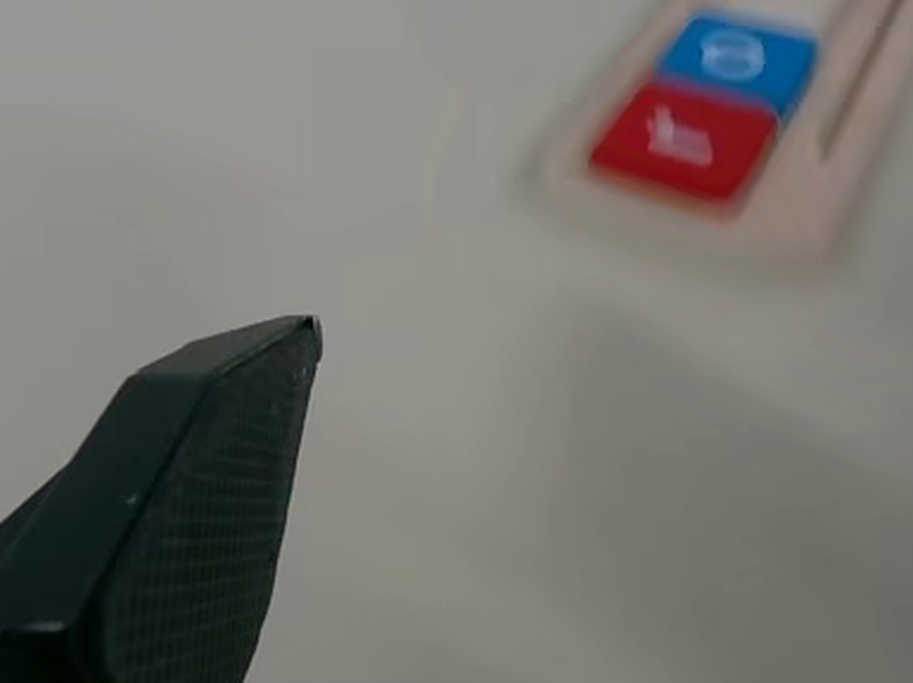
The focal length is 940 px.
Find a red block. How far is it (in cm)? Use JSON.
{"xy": [696, 143], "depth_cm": 19.3}
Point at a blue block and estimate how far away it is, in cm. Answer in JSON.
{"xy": [738, 55], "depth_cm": 20.9}
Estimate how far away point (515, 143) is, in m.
0.205
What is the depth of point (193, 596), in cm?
6.9
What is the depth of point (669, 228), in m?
0.187
